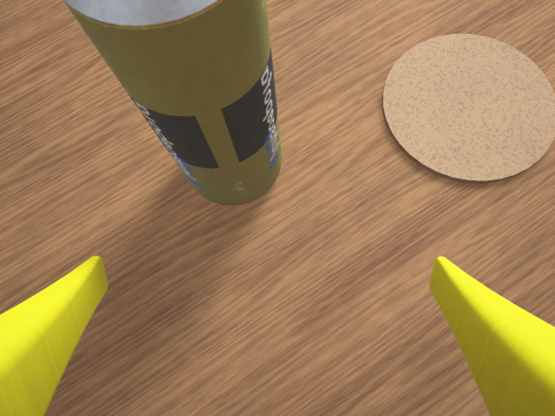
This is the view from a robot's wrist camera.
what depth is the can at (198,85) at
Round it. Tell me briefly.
0.11 m, roughly.
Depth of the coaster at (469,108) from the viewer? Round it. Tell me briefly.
Depth: 0.22 m.
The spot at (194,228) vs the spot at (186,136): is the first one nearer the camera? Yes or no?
no
